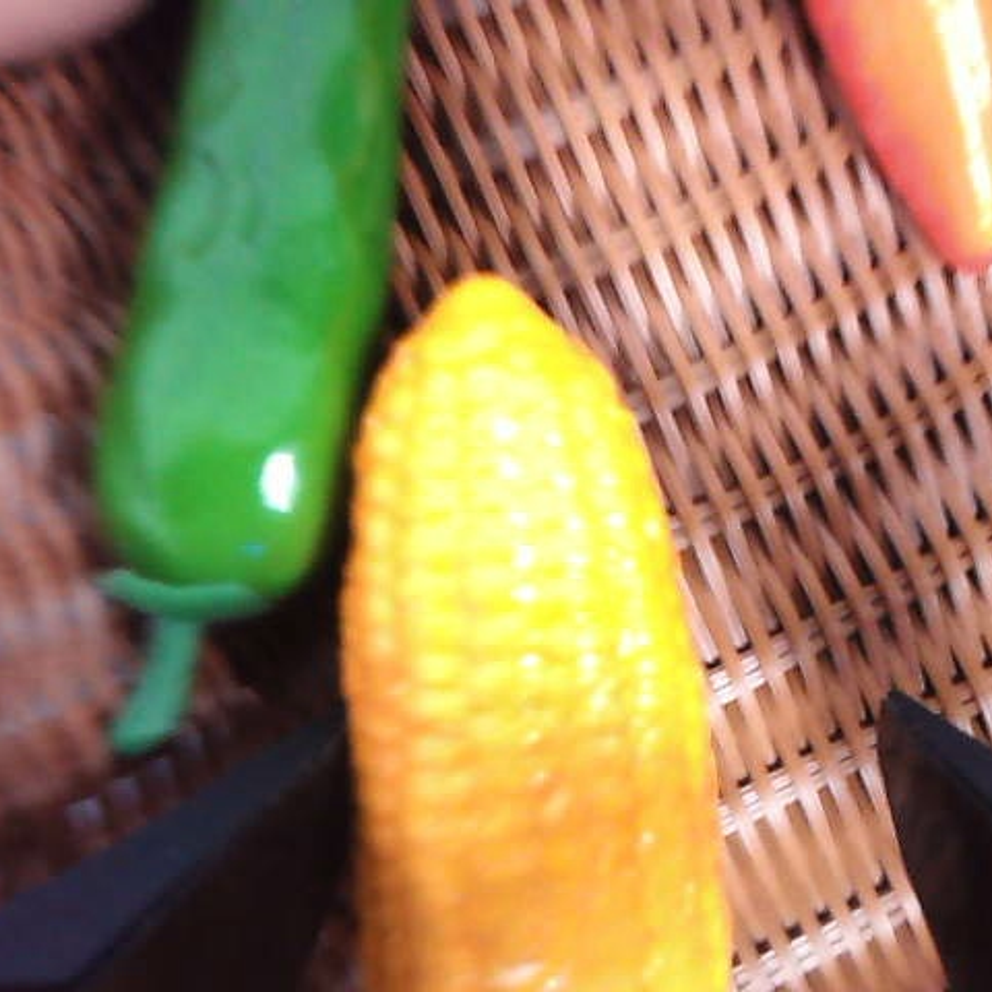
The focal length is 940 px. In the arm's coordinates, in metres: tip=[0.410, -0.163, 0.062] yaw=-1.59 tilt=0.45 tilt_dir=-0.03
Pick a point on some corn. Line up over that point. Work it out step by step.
Corn: pixel (528, 664)
Going straight down, the gripper lands at: (632, 722)
Offset right in the image ≈ -0.011 m
Offset up in the image ≈ 0.010 m
Image right, in the arm's axes = (cos(yaw), sin(yaw)) = (cos(-1.59), sin(-1.59)) = (-0.019, -1.000)
Image up, in the arm's axes = (-sin(yaw), cos(yaw)) = (1.000, -0.019)
Move = offset right · image right + offset up · image up = -0.011 · (-0.019, -1.000) + 0.010 · (1.000, -0.019) = (0.010, 0.011) m
New position = tip + move = (0.410, -0.163) + (0.010, 0.011) = (0.420, -0.152) m
Length of the move = √(0.010² + 0.011²) = 0.015 m
Lined up to begin with (within 0.02 m)? 0.015 < 0.02, so yes
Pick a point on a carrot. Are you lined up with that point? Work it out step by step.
Carrot: pixel (937, 114)
Going straight down, the gripper lands at: (632, 722)
Offset right in the image ≈ 0.046 m
Offset up in the image ≈ 0.087 m
Image right, in the arm's axes = (cos(yaw), sin(yaw)) = (cos(-1.59), sin(-1.59)) = (-0.019, -1.000)
Image up, in the arm's axes = (-sin(yaw), cos(yaw)) = (1.000, -0.019)
Move = offset right · image right + offset up · image up = 0.046 · (-0.019, -1.000) + 0.087 · (1.000, -0.019) = (0.086, -0.048) m
New position = tip + move = (0.410, -0.163) + (0.086, -0.048) = (0.496, -0.211) m
Length of the move = √(0.086² + (-0.048)²) = 0.098 m
Lined up (within 0.02 m)? 0.098 ≥ 0.02, so no
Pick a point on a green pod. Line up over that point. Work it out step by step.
Green pod: pixel (261, 352)
Going straight down, the gripper lands at: (632, 722)
Offset right in the image ≈ -0.046 m
Offset up in the image ≈ 0.048 m
Image right, in the arm's axes = (cos(yaw), sin(yaw)) = (cos(-1.59), sin(-1.59)) = (-0.019, -1.000)
Image up, in the arm's axes = (-sin(yaw), cos(yaw)) = (1.000, -0.019)
Move = offset right · image right + offset up · image up = -0.046 · (-0.019, -1.000) + 0.048 · (1.000, -0.019) = (0.049, 0.045) m
New position = tip + move = (0.410, -0.163) + (0.049, 0.045) = (0.459, -0.118) m
Length of the move = √(0.049² + 0.045²) = 0.067 m
Lined up to begin with (within 0.02 m)? 0.067 ≥ 0.02, so no
